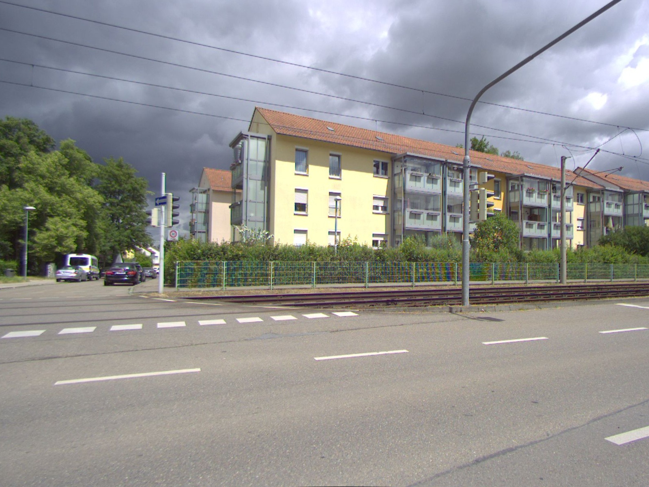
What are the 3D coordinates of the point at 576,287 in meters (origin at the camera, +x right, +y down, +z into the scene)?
(12.26, 2.03, 18.71)

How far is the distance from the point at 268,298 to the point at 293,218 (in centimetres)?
1414

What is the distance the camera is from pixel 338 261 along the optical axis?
64.7 feet

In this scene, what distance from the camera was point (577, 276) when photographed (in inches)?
1038

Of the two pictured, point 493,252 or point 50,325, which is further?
point 493,252

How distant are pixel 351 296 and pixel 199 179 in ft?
169

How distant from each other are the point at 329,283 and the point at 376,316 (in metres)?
8.87

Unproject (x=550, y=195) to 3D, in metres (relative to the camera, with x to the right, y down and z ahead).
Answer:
(20.91, -4.25, 35.82)

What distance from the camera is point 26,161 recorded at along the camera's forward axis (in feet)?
148

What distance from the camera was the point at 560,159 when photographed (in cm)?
2254

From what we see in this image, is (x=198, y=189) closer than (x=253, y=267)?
No

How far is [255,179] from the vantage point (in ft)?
87.1

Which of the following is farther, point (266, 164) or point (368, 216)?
point (368, 216)

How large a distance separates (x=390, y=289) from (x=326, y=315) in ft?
26.1

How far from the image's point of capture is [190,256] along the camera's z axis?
17665mm

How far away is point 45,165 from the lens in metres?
45.4

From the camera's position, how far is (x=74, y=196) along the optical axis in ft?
155

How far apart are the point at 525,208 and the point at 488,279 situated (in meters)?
20.0

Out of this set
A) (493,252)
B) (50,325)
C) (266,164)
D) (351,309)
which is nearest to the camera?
(50,325)

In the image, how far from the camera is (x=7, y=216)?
42.8 metres

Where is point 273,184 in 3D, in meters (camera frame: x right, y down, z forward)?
(-3.26, -3.65, 26.04)

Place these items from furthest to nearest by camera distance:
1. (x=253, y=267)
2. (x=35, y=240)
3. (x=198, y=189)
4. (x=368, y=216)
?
(x=198, y=189)
(x=35, y=240)
(x=368, y=216)
(x=253, y=267)

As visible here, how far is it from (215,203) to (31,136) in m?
23.5
